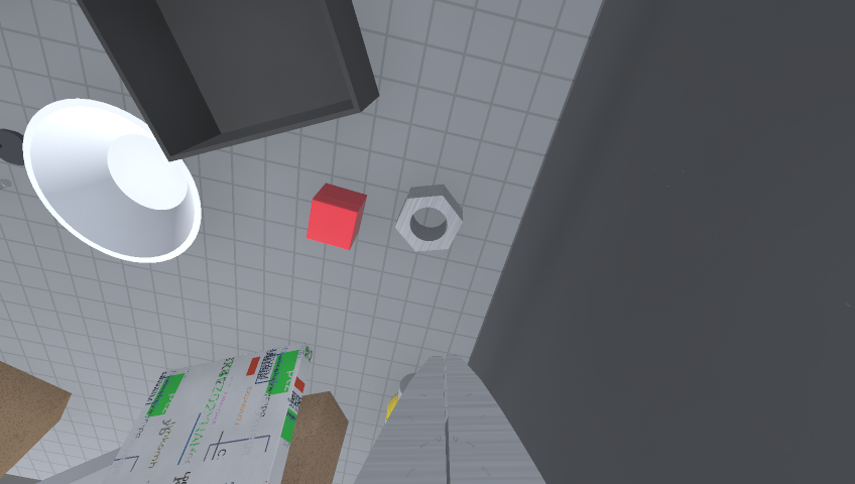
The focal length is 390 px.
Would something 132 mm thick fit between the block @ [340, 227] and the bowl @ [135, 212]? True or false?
False.

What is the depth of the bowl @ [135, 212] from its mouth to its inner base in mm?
29

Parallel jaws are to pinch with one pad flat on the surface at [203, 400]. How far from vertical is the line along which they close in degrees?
77

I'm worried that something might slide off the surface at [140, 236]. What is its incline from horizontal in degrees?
53

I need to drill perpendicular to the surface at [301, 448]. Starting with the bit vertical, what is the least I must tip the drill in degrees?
90

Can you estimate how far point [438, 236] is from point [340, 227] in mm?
64

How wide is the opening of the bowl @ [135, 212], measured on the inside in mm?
97

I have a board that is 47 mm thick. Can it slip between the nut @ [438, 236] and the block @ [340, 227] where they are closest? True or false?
False.

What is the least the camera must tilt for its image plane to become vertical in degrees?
61

